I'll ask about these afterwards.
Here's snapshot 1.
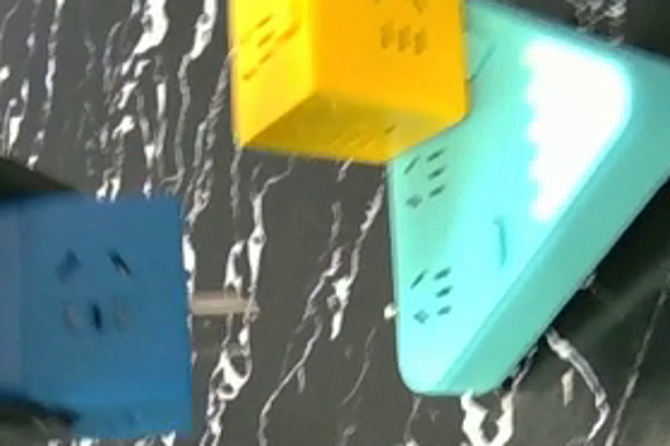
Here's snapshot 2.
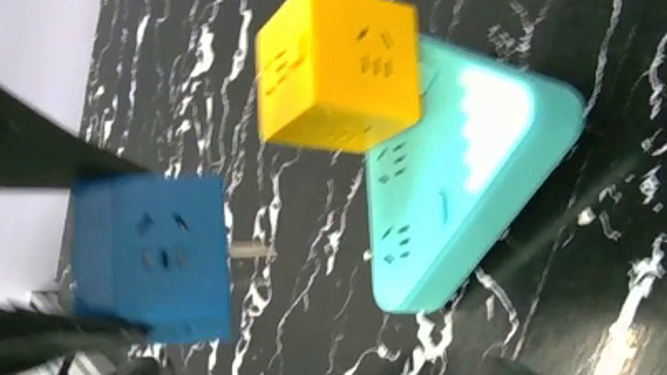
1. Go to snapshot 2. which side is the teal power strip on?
right
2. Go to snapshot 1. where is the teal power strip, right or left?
right
